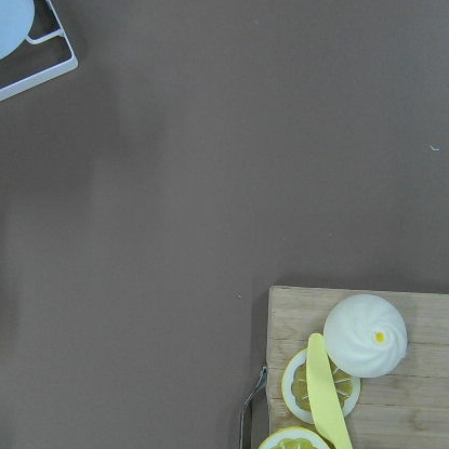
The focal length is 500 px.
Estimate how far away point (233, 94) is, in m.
0.41
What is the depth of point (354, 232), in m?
0.41
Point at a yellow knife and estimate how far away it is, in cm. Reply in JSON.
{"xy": [326, 407], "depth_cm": 36.7}
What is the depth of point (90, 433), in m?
0.38
